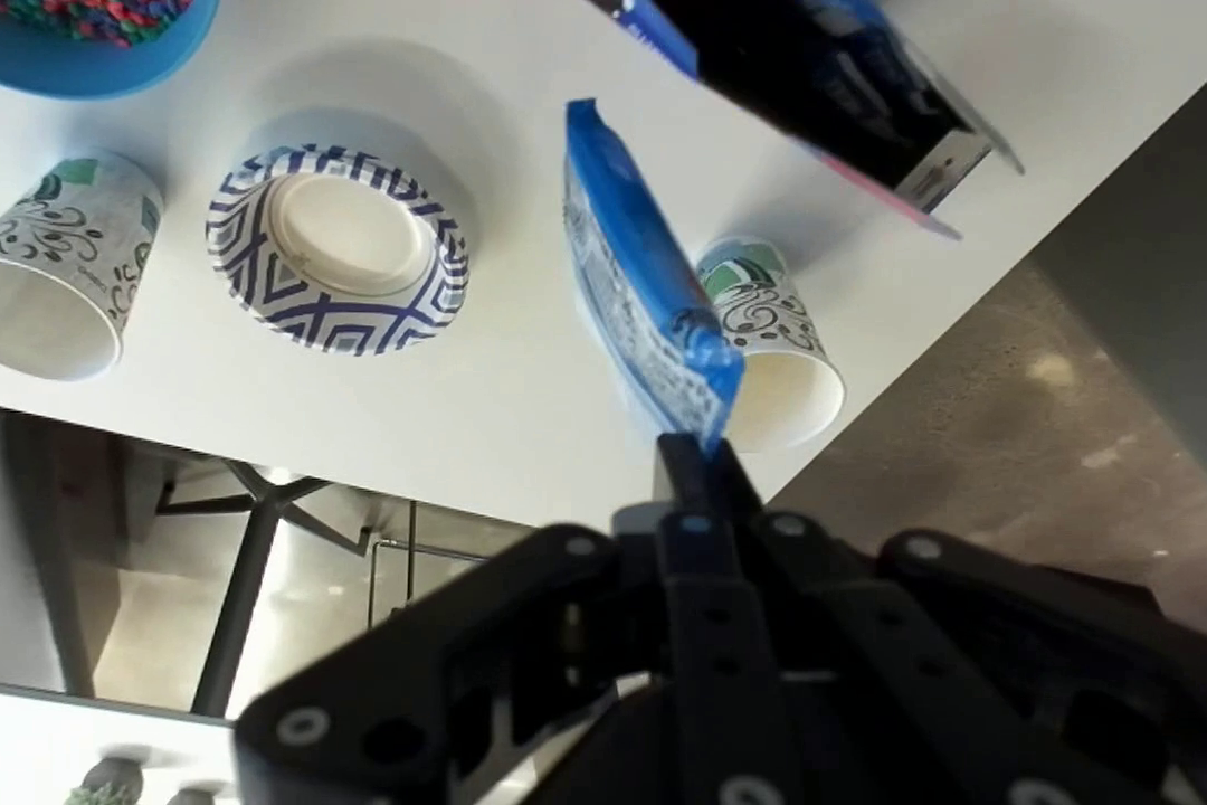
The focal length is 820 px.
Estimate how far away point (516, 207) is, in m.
0.494
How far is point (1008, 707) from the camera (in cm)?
8.0
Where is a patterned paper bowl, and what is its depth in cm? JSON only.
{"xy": [401, 302], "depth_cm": 53.3}
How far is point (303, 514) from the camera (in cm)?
205.5
